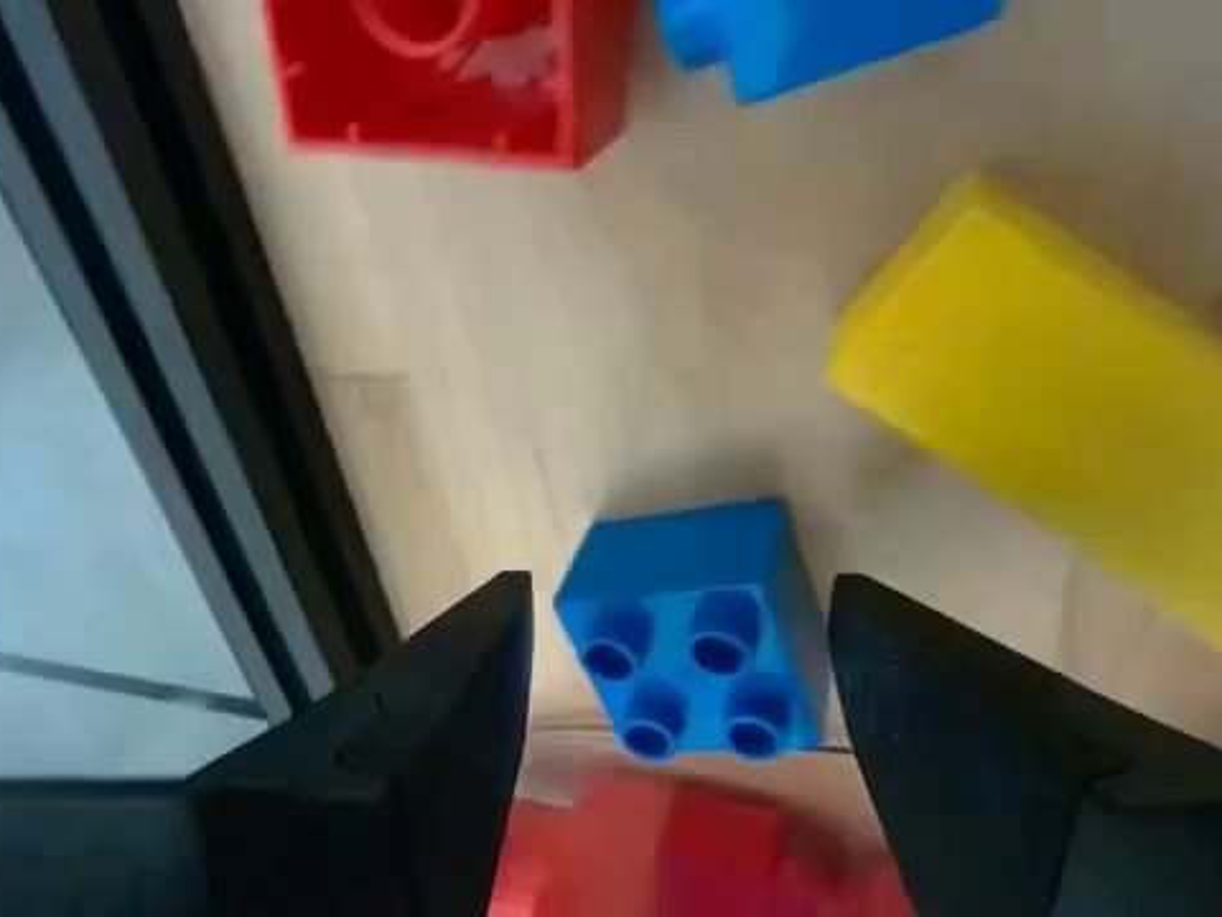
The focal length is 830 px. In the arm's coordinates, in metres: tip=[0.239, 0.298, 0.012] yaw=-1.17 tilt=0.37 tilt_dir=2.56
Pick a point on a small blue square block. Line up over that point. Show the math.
Small blue square block: pixel (696, 632)
Spot straight below the gripper: (696, 610)
Error right in the picture ≈ 0.001 m
Error up in the picture ≈ 0.001 m
Picture right, in the arm's axes = (cos(yaw), sin(yaw)) = (cos(-1.17), sin(-1.17)) = (0.390, -0.921)
Picture up, in the arm's axes = (-sin(yaw), cos(yaw)) = (0.921, 0.390)
Move = error right × picture right + error up × picture up = 0.001 × (0.390, -0.921) + 0.001 × (0.921, 0.390) = (0.001, -0.001) m
Goal = tip + move = (0.239, 0.298) + (0.001, -0.001) = (0.240, 0.297) m
Distance to move = √(0.001² + (-0.001)²) = 0.001 m
Lined up to begin with (within 0.02 m)? 0.001 < 0.02, so yes
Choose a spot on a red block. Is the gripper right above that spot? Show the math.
Red block: pixel (449, 75)
Spot straight below the gripper: (696, 610)
Error right in the picture ≈ -0.027 m
Error up in the picture ≈ 0.064 m
Picture right, in the arm's axes = (cos(yaw), sin(yaw)) = (cos(-1.17), sin(-1.17)) = (0.390, -0.921)
Picture up, in the arm's axes = (-sin(yaw), cos(yaw)) = (0.921, 0.390)
Move = error right × picture right + error up × picture up = -0.027 × (0.390, -0.921) + 0.064 × (0.921, 0.390) = (0.048, 0.050) m
Goal = tip + move = (0.239, 0.298) + (0.048, 0.050) = (0.287, 0.348) m
Distance to move = √(0.048² + 0.050²) = 0.069 m
Lined up (within 0.02 m)? 0.069 ≥ 0.02, so no
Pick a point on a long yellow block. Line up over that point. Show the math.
Long yellow block: pixel (1149, 464)
Spot straight below the gripper: (696, 610)
Error right in the picture ≈ 0.046 m
Error up in the picture ≈ 0.029 m
Picture right, in the arm's axes = (cos(yaw), sin(yaw)) = (cos(-1.17), sin(-1.17)) = (0.390, -0.921)
Picture up, in the arm's axes = (-sin(yaw), cos(yaw)) = (0.921, 0.390)
Move = error right × picture right + error up × picture up = 0.046 × (0.390, -0.921) + 0.029 × (0.921, 0.390) = (0.045, -0.031) m
Goal = tip + move = (0.239, 0.298) + (0.045, -0.031) = (0.284, 0.267) m
Distance to move = √(0.045² + (-0.031)²) = 0.055 m
Lined up to begin with (within 0.02 m)? 0.055 ≥ 0.02, so no
